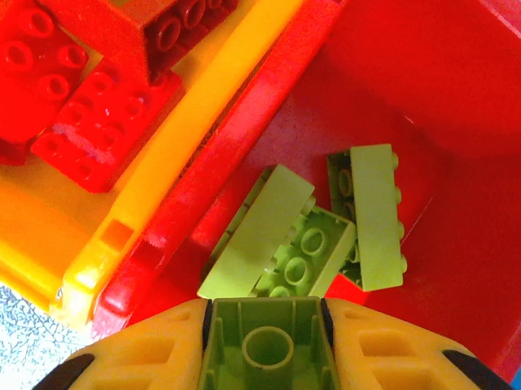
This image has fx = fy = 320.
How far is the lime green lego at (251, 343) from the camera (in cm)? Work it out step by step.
True size ≈ 2.5 cm
Edge pixels: (208, 343), (328, 343)
Size in pixels = 328 - 208 = 120 px
Distance = focal length · true size / size in pixels = 320 · 2.5 / 120 = 6.7 cm
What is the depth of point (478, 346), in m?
0.107
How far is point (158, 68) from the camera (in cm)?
12.4
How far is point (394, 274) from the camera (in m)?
0.139
